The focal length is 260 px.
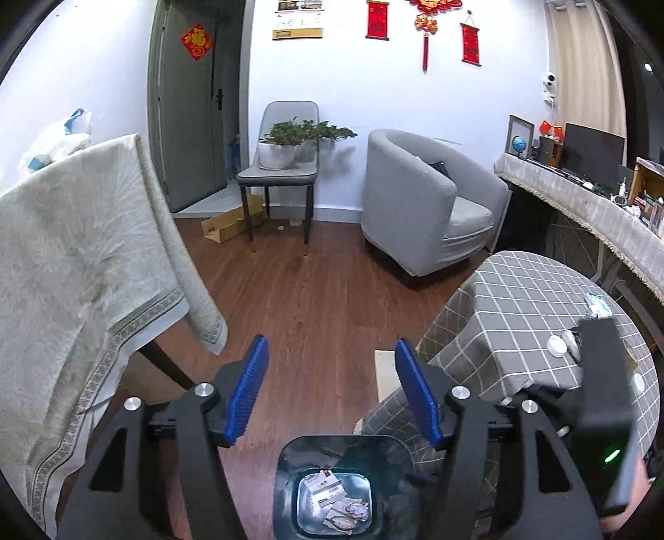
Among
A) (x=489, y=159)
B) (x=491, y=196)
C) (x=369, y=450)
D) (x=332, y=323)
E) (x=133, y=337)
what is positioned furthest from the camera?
(x=489, y=159)

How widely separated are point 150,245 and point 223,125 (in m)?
2.484

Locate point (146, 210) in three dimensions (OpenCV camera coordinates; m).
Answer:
(-0.251, -0.083, 0.275)

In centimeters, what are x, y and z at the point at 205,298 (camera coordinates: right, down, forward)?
(-23.0, 5.2, 42.3)

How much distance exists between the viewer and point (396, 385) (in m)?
0.741

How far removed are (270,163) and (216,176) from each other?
1.431 metres

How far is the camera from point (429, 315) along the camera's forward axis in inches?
40.15

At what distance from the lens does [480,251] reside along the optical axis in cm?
155.2

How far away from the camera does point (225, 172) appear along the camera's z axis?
239.5 cm

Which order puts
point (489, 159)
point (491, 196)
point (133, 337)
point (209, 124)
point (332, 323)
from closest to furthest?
point (133, 337), point (332, 323), point (491, 196), point (489, 159), point (209, 124)

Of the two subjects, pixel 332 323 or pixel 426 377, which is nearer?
pixel 426 377

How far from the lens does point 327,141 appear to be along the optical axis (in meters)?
1.476

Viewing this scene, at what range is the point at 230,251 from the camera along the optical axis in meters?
1.386

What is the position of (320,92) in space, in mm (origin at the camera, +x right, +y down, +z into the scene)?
(-67, -1090, 1296)

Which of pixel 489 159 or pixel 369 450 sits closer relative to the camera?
pixel 369 450

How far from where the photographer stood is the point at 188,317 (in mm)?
420

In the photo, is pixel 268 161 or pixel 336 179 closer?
pixel 268 161

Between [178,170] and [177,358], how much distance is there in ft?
5.818

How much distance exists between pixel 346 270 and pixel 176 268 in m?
0.971

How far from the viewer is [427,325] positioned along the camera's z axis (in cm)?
96.5

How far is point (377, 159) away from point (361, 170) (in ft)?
1.647

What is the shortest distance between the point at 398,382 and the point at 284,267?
78.7cm

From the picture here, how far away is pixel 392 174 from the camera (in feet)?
3.372
